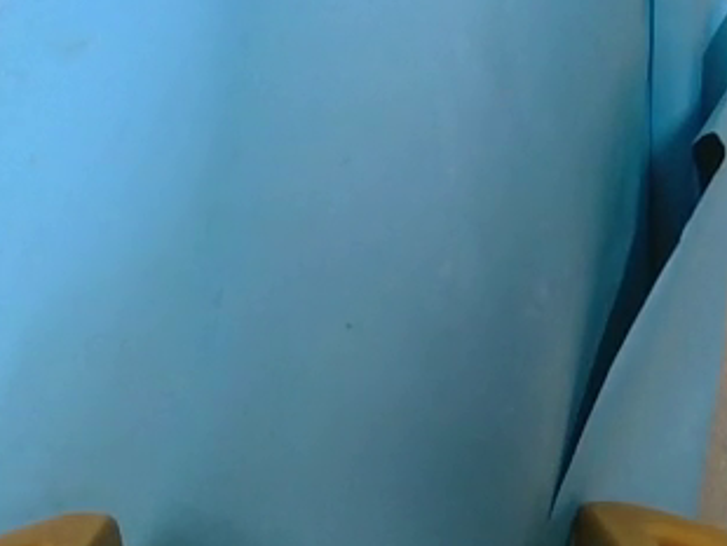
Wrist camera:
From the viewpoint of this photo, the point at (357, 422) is 8.3 cm away.
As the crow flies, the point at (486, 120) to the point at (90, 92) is 6.0 cm.
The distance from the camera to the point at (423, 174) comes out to 8.7 cm.
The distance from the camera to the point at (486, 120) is 8.8 cm.
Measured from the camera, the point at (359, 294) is 8.6 cm away.
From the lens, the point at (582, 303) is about 9.5 cm away.
